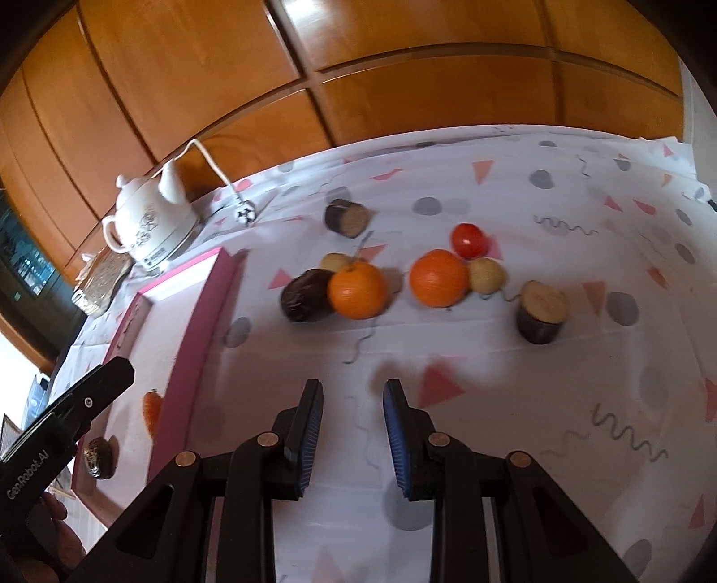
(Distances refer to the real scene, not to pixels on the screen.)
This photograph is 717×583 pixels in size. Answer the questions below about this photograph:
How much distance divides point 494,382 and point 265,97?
477mm

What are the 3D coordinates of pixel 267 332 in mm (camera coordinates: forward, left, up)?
(208, 66, -16)

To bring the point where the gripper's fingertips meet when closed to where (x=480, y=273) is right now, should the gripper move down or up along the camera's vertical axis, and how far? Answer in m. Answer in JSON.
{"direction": "up", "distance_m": 0.062}

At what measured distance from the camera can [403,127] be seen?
0.35 metres

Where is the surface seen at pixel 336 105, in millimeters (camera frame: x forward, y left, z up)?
(334, 24, 316)

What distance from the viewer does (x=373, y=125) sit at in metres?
0.35

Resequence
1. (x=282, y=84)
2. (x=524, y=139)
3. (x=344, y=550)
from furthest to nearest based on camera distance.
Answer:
(x=282, y=84), (x=524, y=139), (x=344, y=550)

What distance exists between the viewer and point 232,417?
0.17 m

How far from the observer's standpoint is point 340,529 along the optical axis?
0.11 m

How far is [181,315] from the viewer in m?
0.27

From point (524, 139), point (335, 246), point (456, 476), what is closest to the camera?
point (456, 476)

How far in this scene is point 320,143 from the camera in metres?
0.39

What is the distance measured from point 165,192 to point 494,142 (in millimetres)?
517

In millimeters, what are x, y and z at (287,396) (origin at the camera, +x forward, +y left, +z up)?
(168, 41, -53)

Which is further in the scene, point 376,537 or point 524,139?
point 524,139

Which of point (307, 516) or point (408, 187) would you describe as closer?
point (307, 516)

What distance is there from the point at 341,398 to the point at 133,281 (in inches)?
21.13

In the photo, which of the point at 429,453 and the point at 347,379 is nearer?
the point at 429,453

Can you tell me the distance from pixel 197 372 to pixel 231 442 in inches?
2.98

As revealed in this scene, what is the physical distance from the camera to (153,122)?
0.34 metres

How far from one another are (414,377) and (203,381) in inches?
6.44

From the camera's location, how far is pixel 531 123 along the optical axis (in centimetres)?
28.4

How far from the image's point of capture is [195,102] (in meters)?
0.32

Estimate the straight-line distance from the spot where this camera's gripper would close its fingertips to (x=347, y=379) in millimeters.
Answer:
36

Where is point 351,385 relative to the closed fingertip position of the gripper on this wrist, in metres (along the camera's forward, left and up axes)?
(0.033, 0.002, -0.007)

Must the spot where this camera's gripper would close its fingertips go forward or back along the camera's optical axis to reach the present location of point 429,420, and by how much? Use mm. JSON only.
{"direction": "back", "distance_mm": 40}

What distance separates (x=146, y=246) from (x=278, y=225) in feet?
0.89
